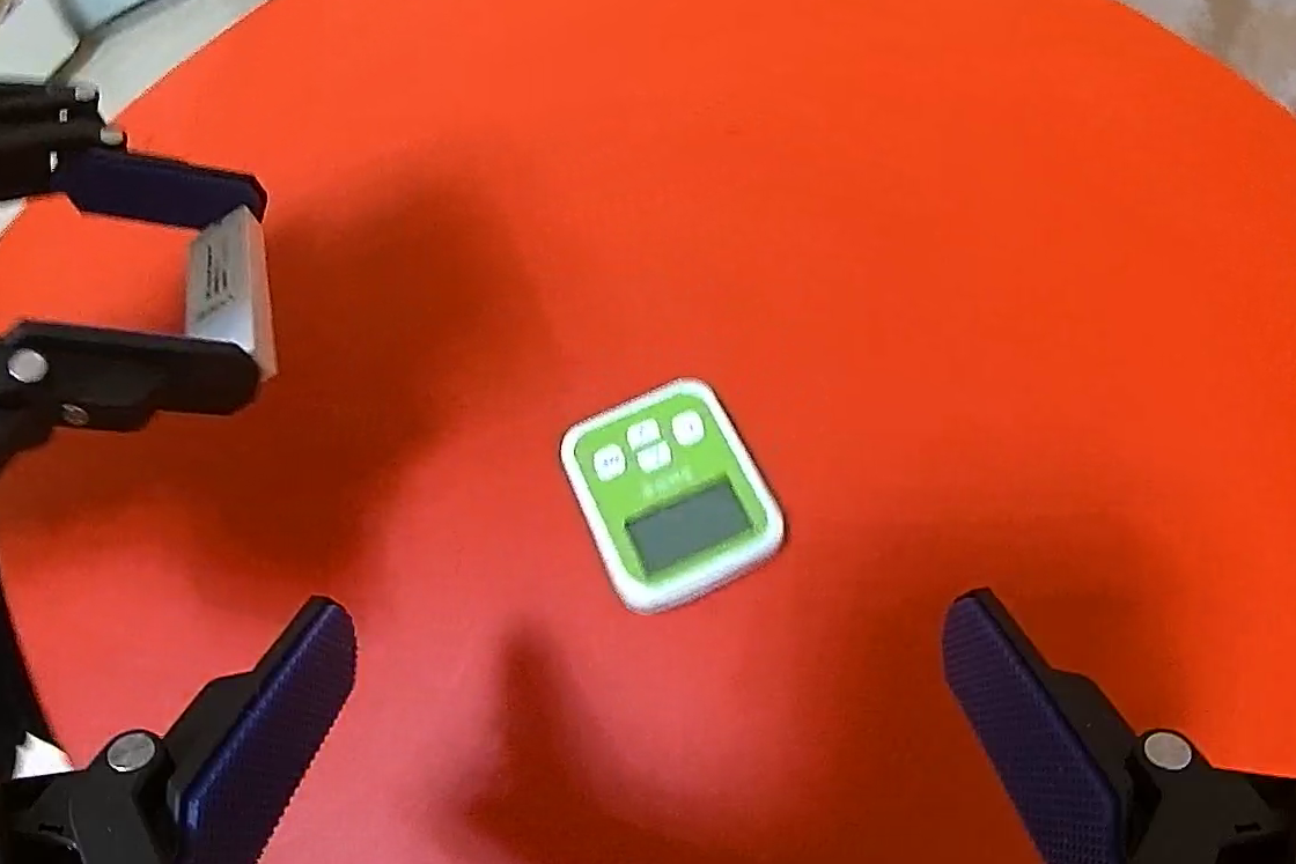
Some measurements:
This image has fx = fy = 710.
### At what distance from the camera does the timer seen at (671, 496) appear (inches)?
It's 6.3 in away.

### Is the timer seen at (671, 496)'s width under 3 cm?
no

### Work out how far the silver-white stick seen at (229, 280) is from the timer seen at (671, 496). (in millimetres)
Close to 116 mm.

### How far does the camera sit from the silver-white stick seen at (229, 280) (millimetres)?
I'd estimate 145 mm.

